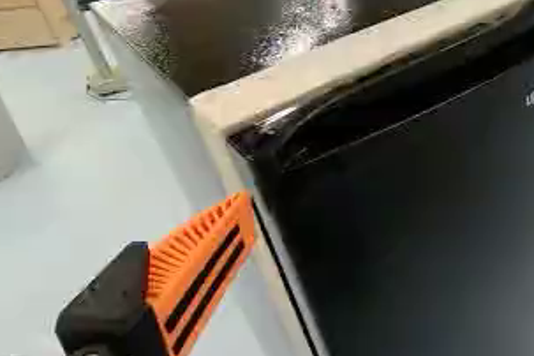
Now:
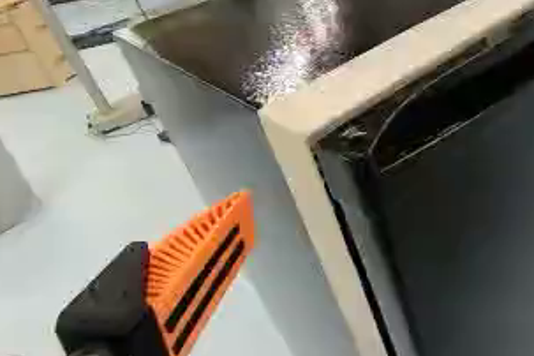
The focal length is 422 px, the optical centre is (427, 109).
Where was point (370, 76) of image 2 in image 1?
[303, 76]
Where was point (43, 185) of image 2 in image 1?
[37, 142]
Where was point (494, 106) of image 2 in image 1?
[419, 116]
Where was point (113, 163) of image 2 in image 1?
[107, 126]
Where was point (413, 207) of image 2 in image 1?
[323, 206]
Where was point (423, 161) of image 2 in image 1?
[336, 164]
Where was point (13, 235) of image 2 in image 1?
[3, 187]
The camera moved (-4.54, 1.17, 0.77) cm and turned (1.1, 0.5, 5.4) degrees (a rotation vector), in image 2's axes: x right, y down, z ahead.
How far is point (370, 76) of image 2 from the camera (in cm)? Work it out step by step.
Same point in image 1: (303, 76)
Lens distortion: small
Corrected for the turn = (303, 76) rotated by (-1.1, -0.5, -5.4) degrees = (297, 96)
Parallax in x = 297 - 370 = -73 px
Pixels from centre = 297 - 427 = -130 px
Depth = (focal length * move right - pixels from centre * move ahead) / parallax = (422 * (-4.54) - (-130) * 0.77) / (-73) = (-1915.88 - (-100.1)) / (-73) = -1815.78 / (-73) = 24.9 cm
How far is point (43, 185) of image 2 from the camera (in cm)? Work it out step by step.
Same point in image 1: (37, 142)
Lens distortion: too large to triangulate
Depth ~ 173.2 cm
